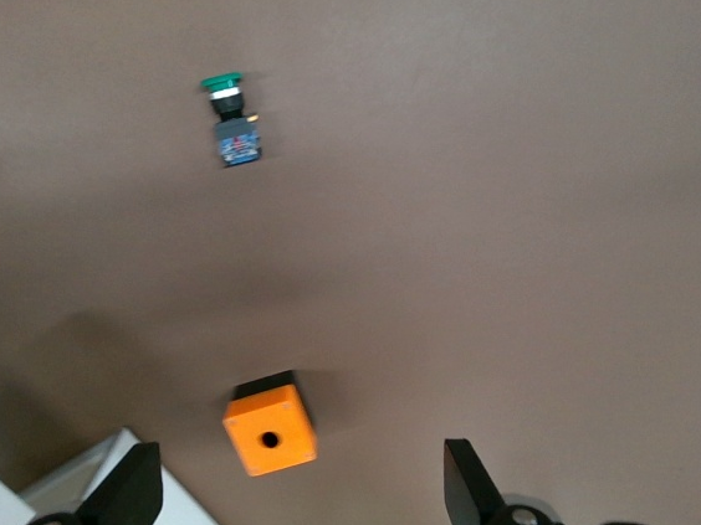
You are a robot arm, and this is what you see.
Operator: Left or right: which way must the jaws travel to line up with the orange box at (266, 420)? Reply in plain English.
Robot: In this image, the orange box sits on the gripper's left.
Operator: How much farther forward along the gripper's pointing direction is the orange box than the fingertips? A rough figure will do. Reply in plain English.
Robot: Measured along the approach axis, the fingertips are short of the orange box by 315 mm.
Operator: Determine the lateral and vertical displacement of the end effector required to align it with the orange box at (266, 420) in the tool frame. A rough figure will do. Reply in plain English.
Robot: To line the gripper up with the orange box at (266, 420) in its own frame, it should move 56 mm to the left and 127 mm down.
